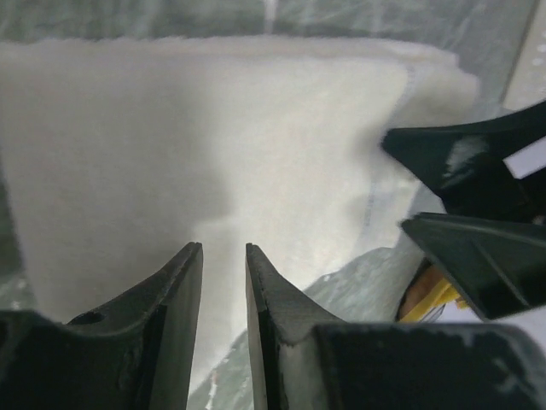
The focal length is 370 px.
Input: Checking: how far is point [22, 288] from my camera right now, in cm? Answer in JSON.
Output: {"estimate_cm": 12.5}
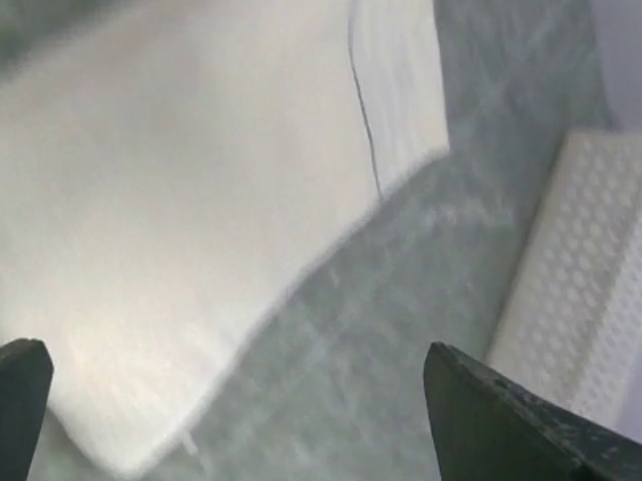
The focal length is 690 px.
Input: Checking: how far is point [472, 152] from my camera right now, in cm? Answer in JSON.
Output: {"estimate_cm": 52.8}
